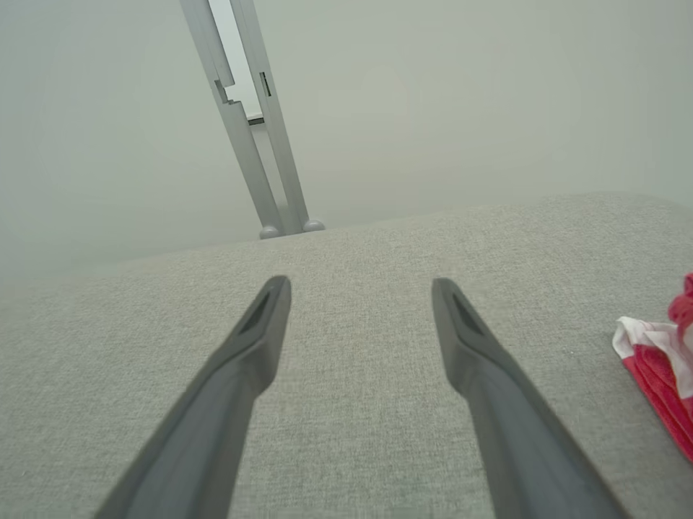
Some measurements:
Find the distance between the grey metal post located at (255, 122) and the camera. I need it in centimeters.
Around 59.8 cm.
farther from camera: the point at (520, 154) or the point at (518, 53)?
the point at (520, 154)
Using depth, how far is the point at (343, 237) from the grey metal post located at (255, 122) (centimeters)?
Approximately 35.1 cm.
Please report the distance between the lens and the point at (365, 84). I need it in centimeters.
It's 55.4 cm away.
